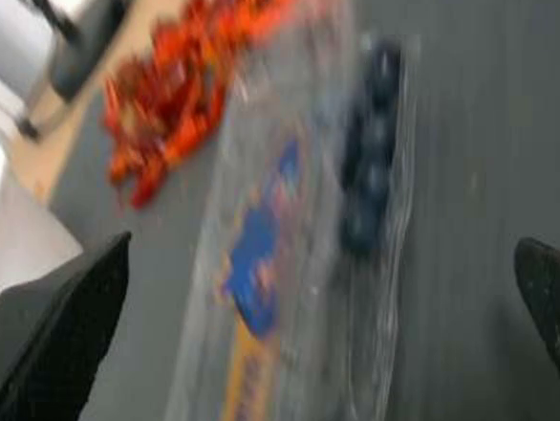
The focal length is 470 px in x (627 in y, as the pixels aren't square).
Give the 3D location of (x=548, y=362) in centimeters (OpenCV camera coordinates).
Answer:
(8.9, 3.8, 15.2)

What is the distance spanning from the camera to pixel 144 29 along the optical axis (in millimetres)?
592

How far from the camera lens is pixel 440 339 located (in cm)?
17.9

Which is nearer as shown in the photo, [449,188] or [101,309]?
[101,309]

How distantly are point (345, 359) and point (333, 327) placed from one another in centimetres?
1.4

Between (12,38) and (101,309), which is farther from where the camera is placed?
(12,38)

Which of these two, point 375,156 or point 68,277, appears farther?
point 375,156

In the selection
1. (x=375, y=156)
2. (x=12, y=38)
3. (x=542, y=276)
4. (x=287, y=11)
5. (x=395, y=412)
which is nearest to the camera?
(x=542, y=276)

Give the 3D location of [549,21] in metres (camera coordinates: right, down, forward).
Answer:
(0.117, -0.061, 0.202)

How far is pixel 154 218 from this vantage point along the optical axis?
363mm

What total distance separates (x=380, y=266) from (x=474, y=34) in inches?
3.87

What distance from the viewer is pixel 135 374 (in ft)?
0.983

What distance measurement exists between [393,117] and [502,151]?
5.5cm

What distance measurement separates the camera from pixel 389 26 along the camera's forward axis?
273 millimetres

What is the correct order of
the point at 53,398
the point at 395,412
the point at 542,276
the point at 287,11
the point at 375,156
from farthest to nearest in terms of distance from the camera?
the point at 287,11 → the point at 375,156 → the point at 395,412 → the point at 542,276 → the point at 53,398

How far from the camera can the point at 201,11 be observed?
0.407 metres

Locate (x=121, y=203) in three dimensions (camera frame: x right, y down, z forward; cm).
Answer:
(-13.9, -0.4, 40.6)

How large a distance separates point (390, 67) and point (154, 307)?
19.3 cm

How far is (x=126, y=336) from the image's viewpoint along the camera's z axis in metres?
0.323

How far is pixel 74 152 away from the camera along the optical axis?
54.1 cm

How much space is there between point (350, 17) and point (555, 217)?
0.171 meters

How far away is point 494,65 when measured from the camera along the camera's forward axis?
0.698ft
